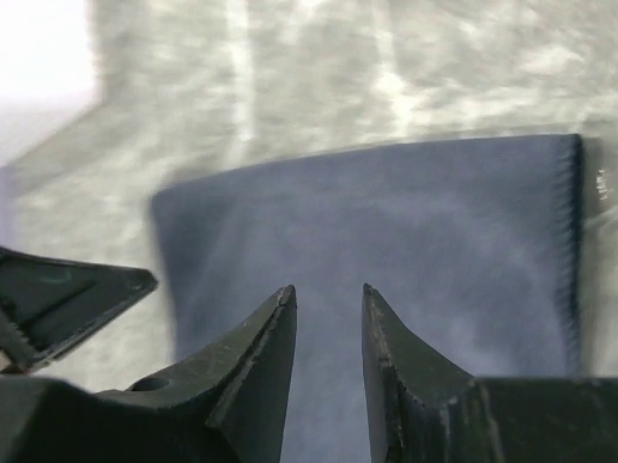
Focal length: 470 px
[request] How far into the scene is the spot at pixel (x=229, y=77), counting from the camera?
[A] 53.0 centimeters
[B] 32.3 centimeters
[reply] B
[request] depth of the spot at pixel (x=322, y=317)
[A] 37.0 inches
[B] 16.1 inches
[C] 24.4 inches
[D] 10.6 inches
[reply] D
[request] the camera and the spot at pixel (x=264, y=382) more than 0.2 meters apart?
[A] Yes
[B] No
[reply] B
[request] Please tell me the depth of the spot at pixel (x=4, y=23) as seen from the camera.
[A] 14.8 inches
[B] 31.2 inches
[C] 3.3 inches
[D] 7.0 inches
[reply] A
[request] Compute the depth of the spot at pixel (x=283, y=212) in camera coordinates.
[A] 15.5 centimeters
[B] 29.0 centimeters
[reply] B
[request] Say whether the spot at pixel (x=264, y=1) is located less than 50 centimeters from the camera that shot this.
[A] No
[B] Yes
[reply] B
